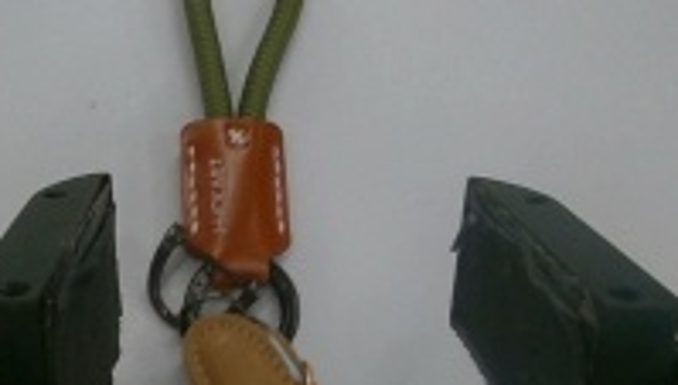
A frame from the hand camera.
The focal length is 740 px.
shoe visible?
no
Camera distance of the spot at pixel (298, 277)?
That's 18.4 centimetres.
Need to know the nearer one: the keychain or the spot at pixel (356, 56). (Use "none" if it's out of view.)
The nearer one is the keychain.
